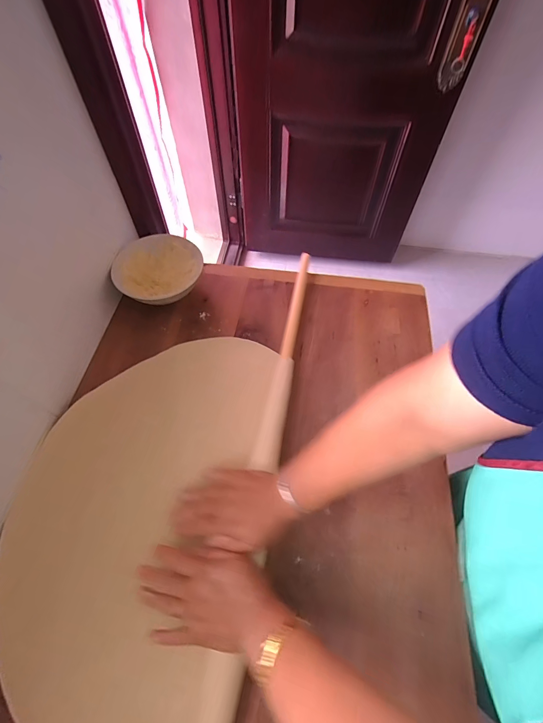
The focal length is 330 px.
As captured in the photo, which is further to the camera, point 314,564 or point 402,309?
point 402,309

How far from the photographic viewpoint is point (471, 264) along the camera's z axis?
172.9 centimetres

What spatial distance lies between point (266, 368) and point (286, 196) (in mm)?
1157

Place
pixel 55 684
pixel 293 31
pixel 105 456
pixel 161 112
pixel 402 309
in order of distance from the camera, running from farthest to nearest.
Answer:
pixel 161 112 > pixel 293 31 > pixel 402 309 > pixel 105 456 > pixel 55 684

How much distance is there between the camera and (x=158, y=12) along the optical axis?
3.666 ft

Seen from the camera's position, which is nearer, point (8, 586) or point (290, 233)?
point (8, 586)

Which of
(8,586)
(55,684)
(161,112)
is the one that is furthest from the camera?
(161,112)

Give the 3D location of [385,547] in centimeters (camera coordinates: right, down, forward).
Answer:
(15.1, 24.7, 44.2)

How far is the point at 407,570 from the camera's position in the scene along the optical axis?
0.434 meters

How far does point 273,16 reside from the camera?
3.209 feet

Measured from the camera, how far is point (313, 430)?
1.742ft

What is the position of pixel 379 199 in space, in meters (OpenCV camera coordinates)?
(0.497, -0.747, 1.537)

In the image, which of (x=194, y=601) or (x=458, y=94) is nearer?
(x=194, y=601)

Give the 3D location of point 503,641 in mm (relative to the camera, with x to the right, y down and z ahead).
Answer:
(130, 157, 187)

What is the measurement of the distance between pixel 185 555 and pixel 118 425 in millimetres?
234

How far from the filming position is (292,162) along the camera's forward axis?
132.0 cm

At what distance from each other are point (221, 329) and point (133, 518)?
0.334m

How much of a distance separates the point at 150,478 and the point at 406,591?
1.254 ft

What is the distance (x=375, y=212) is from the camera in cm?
160.0

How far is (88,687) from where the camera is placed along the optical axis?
36.6 centimetres

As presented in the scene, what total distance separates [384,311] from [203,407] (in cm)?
38.4

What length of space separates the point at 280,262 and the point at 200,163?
56.9 cm

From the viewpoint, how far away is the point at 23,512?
45.2 cm
